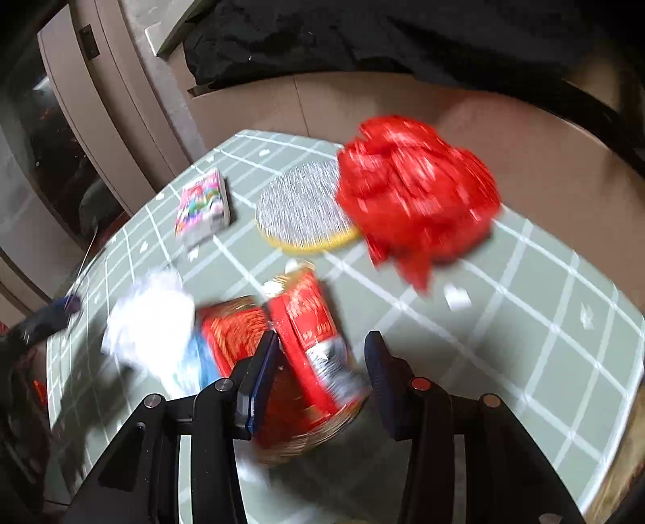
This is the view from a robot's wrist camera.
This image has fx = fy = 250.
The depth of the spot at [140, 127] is 476 millimeters.
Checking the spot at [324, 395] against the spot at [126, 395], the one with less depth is the spot at [324, 395].
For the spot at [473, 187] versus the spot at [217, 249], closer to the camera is the spot at [473, 187].
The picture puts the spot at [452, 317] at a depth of 127 millimeters.
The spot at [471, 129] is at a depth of 144 millimeters.
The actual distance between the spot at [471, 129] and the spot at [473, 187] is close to 82 millimeters.
